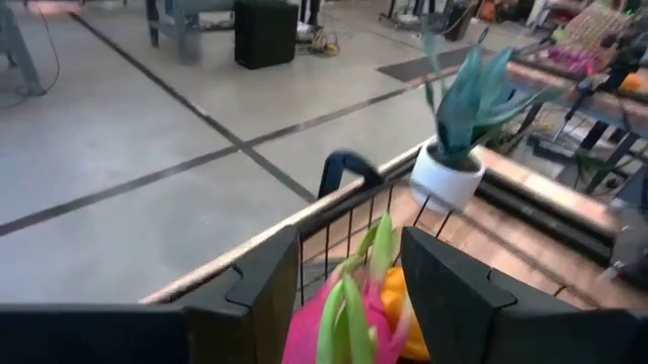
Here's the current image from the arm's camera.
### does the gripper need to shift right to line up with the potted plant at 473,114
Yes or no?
Yes.

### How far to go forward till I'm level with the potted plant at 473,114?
Approximately 32.7 cm.

